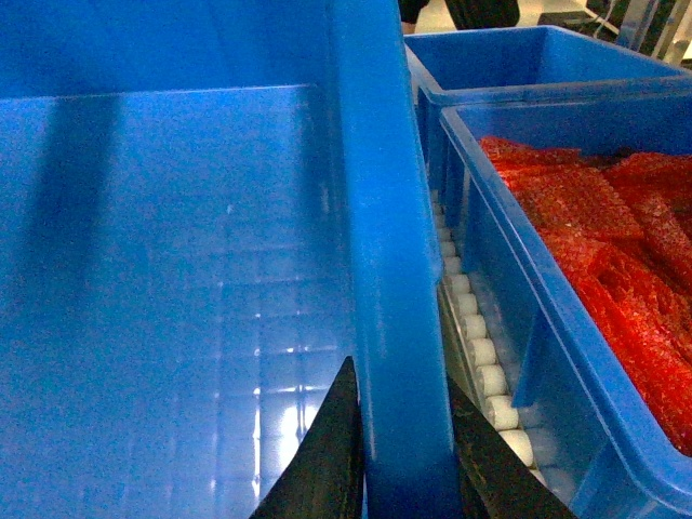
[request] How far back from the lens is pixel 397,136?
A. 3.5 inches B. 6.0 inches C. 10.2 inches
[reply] A. 3.5 inches
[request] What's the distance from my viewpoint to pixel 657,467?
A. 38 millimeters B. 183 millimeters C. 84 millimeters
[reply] B. 183 millimeters
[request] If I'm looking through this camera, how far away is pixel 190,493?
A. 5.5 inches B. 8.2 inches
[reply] B. 8.2 inches
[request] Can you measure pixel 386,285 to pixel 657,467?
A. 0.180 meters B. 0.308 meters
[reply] A. 0.180 meters
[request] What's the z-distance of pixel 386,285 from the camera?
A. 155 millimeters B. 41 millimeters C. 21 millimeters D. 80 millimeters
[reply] D. 80 millimeters
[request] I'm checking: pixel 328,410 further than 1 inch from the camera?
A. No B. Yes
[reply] B. Yes
